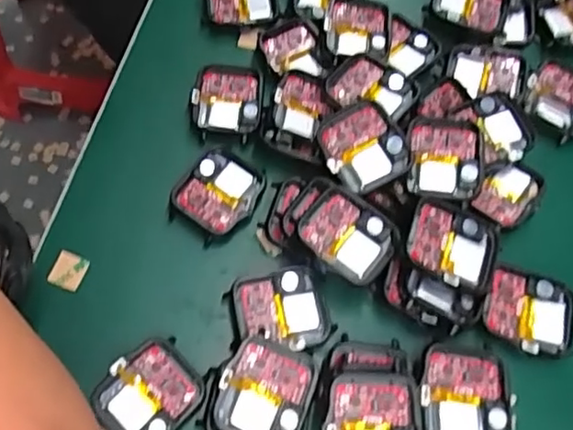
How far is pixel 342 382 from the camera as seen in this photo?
26.7cm

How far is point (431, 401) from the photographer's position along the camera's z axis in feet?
0.916

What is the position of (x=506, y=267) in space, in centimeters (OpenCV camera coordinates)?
(10.5, 2.4, 31.7)

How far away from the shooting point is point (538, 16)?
14.98 inches

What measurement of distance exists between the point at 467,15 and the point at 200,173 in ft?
0.602

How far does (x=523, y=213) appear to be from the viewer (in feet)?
1.075

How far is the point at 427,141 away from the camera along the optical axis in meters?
0.319

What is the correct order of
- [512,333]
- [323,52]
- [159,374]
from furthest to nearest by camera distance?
[323,52], [512,333], [159,374]

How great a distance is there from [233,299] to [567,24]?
26.0 centimetres

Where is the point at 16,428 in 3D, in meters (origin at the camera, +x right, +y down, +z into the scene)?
(-0.067, 0.052, 0.152)

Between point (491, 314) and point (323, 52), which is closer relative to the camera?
point (491, 314)

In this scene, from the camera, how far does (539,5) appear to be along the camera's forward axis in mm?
383

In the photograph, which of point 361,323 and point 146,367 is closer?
point 146,367

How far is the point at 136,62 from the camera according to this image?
34.3 cm

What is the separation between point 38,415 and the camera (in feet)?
0.518

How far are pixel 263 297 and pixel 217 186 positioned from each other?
61 mm

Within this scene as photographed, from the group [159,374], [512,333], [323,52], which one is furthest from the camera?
[323,52]

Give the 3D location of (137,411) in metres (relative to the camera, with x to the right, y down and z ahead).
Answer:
(-0.066, 0.085, 0.273)

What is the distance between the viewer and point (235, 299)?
29.7cm

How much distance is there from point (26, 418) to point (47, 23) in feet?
3.893

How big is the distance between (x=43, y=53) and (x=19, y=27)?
77 millimetres

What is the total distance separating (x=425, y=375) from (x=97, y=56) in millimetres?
1072

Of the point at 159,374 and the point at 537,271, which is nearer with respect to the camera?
the point at 159,374
